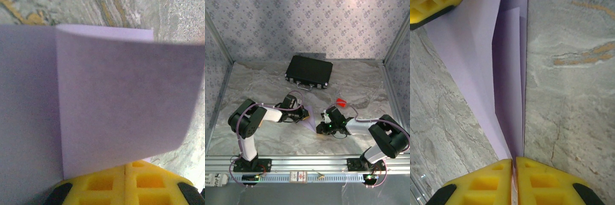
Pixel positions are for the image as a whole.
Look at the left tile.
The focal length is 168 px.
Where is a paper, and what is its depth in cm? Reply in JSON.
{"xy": [127, 94], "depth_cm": 5.3}
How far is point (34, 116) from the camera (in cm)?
5.0
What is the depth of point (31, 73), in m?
0.05
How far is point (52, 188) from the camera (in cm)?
6.3
